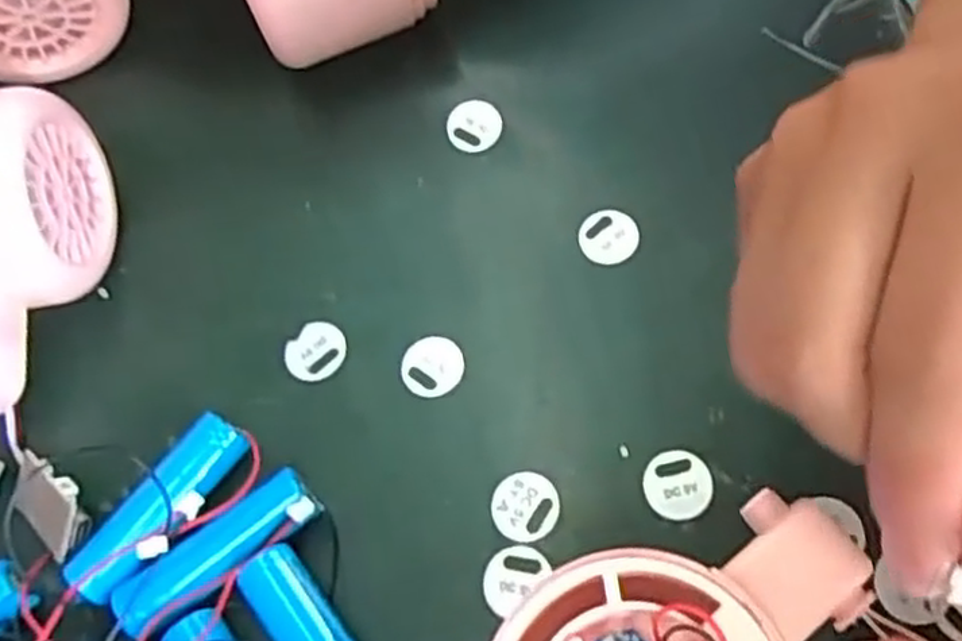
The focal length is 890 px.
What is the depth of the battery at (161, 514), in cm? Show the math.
Endpoints: (233, 426), (77, 596)
Actual span ≈ 5.7 cm
Span in the image = √((233 - 77)² + (596 - 426)²) = 231 px
Depth = focal length · actual span / span in the image = 890 · 5.7 / 231 = 22.0 cm
